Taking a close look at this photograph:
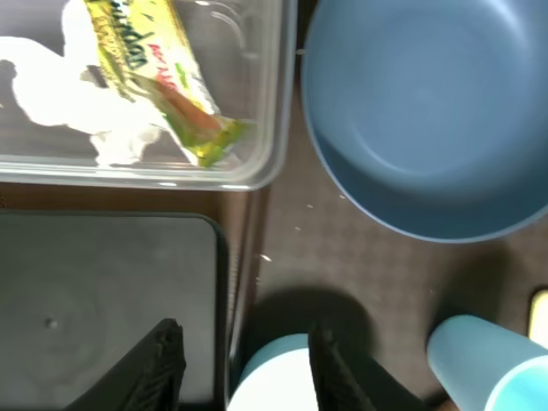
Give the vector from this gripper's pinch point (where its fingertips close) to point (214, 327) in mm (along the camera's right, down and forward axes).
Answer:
(-37, 60, 188)

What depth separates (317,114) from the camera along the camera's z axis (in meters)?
0.261

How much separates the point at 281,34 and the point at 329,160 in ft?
0.324

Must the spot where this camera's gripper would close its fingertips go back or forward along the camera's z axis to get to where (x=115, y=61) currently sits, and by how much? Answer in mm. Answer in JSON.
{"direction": "forward", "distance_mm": 104}

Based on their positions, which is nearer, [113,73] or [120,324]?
[113,73]

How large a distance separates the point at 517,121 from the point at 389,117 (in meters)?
0.094

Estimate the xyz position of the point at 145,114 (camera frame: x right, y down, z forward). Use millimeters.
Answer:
(-75, -53, 210)

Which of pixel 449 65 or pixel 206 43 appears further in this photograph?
pixel 449 65

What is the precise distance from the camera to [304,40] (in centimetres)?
26.6

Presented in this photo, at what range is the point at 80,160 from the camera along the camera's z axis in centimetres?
25.5

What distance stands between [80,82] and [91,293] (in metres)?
0.152

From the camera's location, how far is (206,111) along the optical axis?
246 mm

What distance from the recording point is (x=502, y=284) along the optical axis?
12.23 inches

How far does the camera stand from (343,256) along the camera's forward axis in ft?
0.953

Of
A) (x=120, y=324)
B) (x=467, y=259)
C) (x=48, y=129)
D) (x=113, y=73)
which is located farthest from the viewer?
(x=467, y=259)

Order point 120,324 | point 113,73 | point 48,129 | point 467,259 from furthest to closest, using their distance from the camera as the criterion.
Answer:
point 467,259, point 120,324, point 48,129, point 113,73

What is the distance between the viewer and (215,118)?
0.816 ft

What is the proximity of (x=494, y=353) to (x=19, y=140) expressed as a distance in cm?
34.8

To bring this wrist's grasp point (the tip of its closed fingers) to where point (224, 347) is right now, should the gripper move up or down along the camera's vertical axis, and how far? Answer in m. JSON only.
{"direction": "down", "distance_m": 0.077}

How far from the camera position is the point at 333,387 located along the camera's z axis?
7.4 centimetres

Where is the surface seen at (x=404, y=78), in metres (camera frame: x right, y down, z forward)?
(0.095, -0.093, 0.280)

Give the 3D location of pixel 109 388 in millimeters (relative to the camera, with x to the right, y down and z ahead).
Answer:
(-27, 30, 58)

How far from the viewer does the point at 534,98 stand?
11.05 inches

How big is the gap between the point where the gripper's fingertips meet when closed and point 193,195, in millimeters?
187

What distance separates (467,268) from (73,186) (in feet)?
1.011

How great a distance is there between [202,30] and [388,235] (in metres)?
0.204

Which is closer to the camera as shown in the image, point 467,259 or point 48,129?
point 48,129
